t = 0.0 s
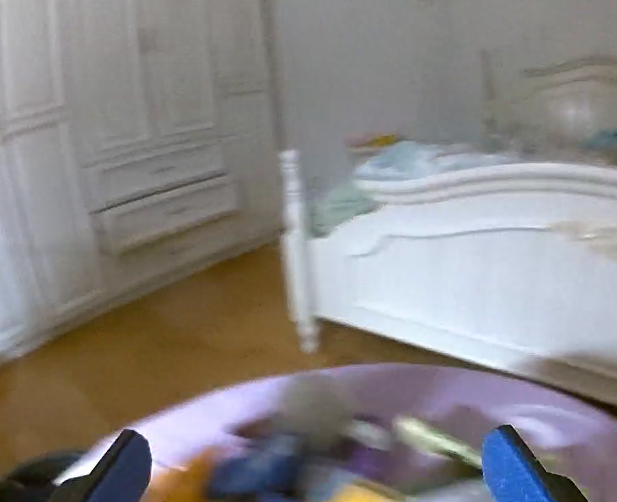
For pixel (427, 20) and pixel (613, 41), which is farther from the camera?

pixel (427, 20)

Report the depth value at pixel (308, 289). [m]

about 1.39 meters

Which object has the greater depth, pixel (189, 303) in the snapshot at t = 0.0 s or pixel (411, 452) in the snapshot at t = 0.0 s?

pixel (189, 303) in the snapshot at t = 0.0 s

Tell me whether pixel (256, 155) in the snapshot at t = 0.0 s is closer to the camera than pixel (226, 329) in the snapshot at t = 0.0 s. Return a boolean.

false

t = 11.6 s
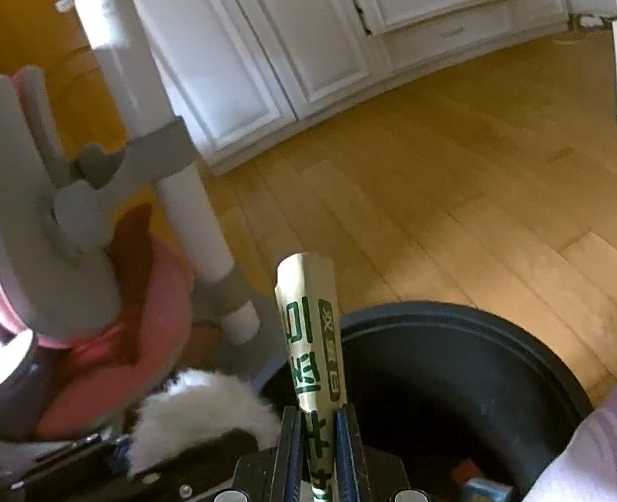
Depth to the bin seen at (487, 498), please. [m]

about 0.35 meters

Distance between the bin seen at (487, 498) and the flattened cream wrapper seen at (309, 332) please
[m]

about 0.38 meters

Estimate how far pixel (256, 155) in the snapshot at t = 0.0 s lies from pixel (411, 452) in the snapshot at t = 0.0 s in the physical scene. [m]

about 2.55 meters

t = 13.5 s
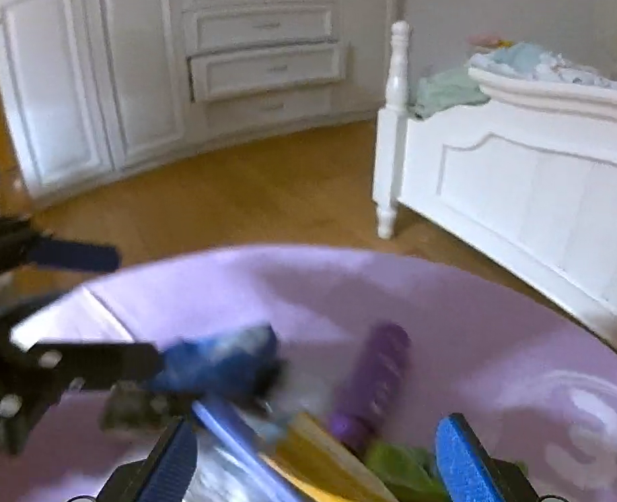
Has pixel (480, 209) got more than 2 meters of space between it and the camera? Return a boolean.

false

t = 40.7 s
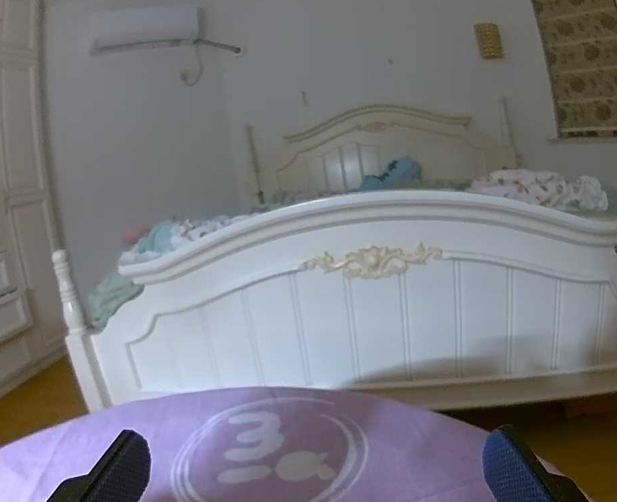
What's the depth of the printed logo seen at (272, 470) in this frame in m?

about 0.27 meters

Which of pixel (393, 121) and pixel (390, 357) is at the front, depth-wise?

pixel (390, 357)

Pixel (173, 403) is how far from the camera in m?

about 0.39 meters

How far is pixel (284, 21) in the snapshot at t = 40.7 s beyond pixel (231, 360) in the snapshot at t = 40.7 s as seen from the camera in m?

about 1.86 meters

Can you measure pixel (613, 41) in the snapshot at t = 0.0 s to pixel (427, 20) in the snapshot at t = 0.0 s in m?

about 1.35 meters

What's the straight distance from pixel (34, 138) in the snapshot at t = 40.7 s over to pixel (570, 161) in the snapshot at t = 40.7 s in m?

about 3.62 meters

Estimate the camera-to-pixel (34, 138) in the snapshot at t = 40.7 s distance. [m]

about 2.30 meters

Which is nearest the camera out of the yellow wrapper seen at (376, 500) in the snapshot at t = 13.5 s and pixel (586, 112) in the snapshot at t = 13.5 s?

the yellow wrapper seen at (376, 500) in the snapshot at t = 13.5 s

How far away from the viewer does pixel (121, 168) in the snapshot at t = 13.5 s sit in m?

about 1.91 meters

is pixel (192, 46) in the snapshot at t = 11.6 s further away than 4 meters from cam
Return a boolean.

false

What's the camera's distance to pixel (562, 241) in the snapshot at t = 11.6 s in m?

about 0.86 meters

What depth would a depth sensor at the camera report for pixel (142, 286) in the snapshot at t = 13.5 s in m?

about 0.31 meters

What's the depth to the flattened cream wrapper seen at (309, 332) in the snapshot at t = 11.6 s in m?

about 0.12 meters

